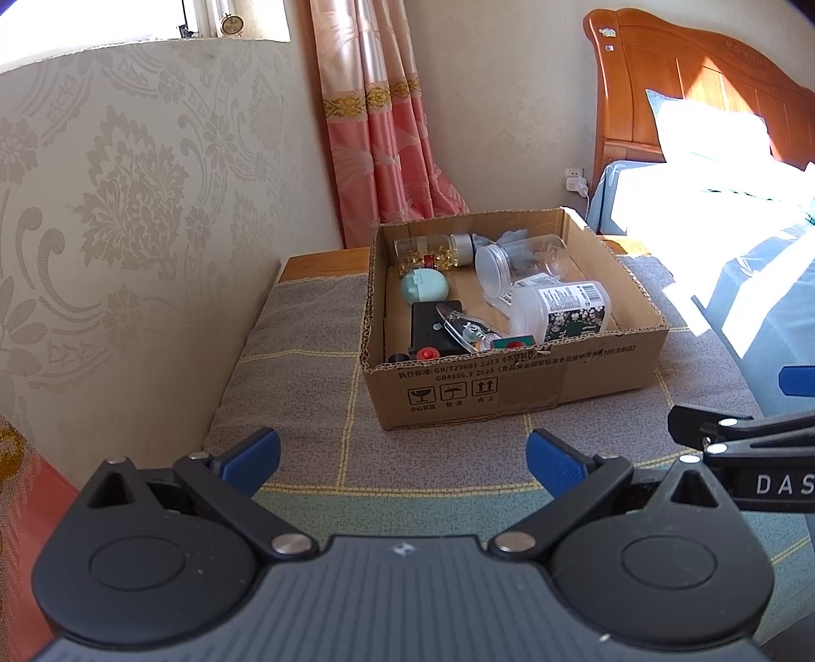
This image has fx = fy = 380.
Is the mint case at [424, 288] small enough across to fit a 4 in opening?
yes
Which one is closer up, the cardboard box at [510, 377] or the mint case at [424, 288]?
That would be the cardboard box.
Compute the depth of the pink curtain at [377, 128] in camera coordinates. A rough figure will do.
That's 79 cm.
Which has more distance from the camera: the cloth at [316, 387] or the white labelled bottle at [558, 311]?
The cloth, it's more distant.
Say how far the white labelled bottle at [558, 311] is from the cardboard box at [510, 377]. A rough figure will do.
Somewhere around 7 cm.
